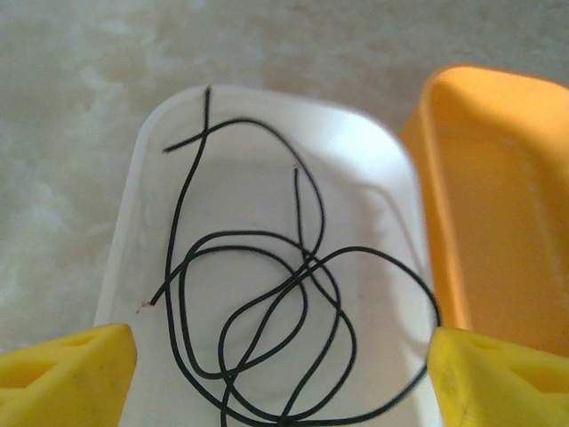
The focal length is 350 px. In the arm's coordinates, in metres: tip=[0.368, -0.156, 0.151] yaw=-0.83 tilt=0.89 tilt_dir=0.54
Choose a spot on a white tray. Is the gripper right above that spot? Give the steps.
White tray: pixel (134, 205)
Where the gripper would land: (227, 357)
Error right in the picture ≈ -0.058 m
Error up in the picture ≈ 0.070 m
Picture right, in the arm's axes = (cos(yaw), sin(yaw)) = (cos(-0.83), sin(-0.83)) = (0.675, -0.738)
Picture up, in the arm's axes = (-sin(yaw), cos(yaw)) = (0.738, 0.675)
Move = error right · picture right + error up · picture up = -0.058 · (0.675, -0.738) + 0.070 · (0.738, 0.675) = (0.013, 0.090) m
New position = tip + move = (0.368, -0.156) + (0.013, 0.090) = (0.381, -0.066) m
Distance to move = √(0.013² + 0.090²) = 0.091 m
Lined up (within 0.02 m)? 0.091 ≥ 0.02, so no
